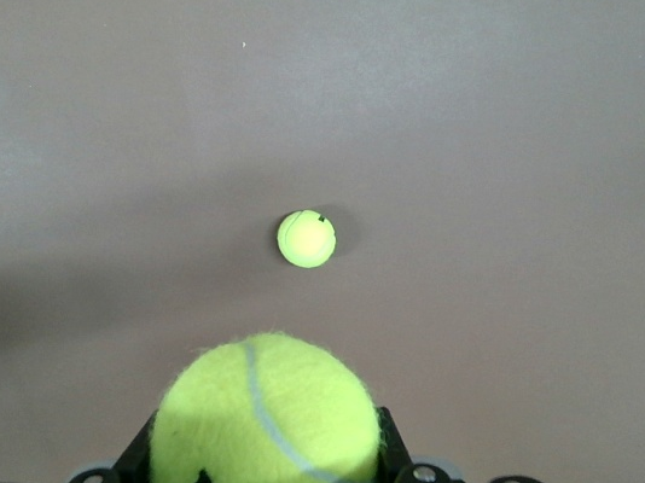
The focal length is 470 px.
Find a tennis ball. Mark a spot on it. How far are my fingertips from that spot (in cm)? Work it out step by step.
Where the fingertips would meet: at (271, 425), depth ≈ 16.4 cm
Tennis ball: at (266, 435), depth ≈ 11.0 cm
Forward = object depth − fingertip depth = 11.0 − 16.4 = -5.4 cm
Right of the fingertips ≈ 0.2 cm
Down from the fingertips ≈ -1.7 cm
Distance = √(forward² + right² + down²) = √((-5.4)² + 0.2² + (-1.7)²) = 5.7 cm
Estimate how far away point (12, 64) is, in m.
0.523
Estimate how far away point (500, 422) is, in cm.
66.6
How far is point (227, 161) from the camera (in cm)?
55.9
